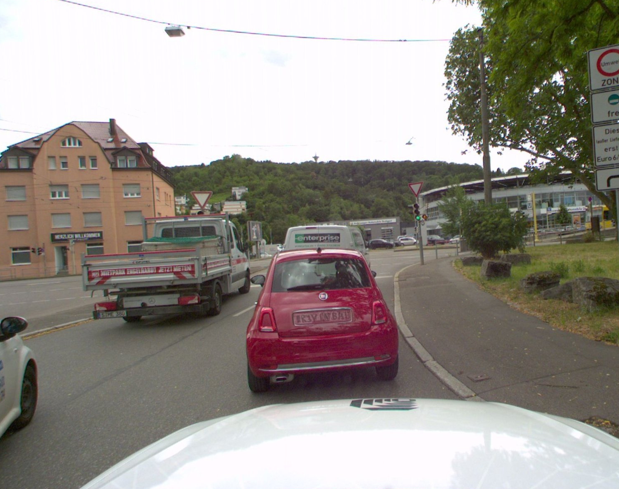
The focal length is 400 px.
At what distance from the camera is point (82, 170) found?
165ft

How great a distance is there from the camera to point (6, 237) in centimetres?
4967

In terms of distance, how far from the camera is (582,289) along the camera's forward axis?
5962 millimetres

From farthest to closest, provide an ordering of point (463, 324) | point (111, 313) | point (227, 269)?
point (227, 269) > point (111, 313) > point (463, 324)

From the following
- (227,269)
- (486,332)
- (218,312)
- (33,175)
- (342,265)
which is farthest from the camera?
(33,175)

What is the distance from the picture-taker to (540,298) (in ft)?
24.3

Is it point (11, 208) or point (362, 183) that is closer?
point (362, 183)

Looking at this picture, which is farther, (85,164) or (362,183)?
(85,164)

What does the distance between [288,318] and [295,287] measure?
320 mm

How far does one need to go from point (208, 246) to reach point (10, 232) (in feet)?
161

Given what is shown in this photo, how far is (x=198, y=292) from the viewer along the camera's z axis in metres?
9.82

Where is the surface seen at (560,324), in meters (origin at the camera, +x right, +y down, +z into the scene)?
(3.85, 1.22, 5.61)

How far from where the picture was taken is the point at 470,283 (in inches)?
409

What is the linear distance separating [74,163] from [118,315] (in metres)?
48.4

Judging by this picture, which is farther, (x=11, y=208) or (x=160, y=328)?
(x=11, y=208)

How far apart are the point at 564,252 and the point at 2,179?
55.4 meters

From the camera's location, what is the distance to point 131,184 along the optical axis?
5135cm

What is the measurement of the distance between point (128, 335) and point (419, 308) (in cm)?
555

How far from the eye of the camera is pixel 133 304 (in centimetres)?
850

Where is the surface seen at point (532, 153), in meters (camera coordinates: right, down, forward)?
(10.16, -4.10, 16.87)

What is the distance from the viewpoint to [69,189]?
50144mm

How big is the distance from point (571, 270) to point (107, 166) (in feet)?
167

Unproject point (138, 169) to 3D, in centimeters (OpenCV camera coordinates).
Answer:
(-1920, -861, 5111)
